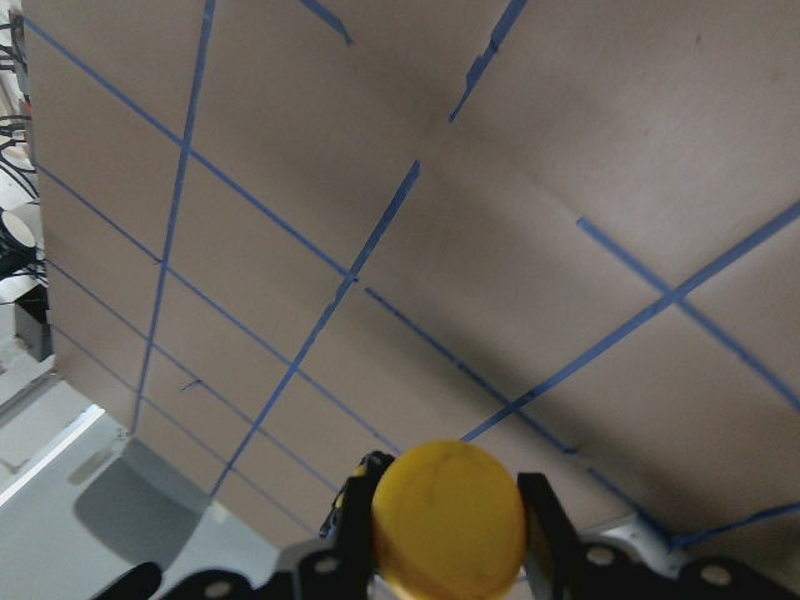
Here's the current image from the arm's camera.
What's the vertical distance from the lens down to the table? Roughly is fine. 0.42 metres
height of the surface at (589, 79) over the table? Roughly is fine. 0.00 metres
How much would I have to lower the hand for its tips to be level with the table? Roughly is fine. 0.35 metres
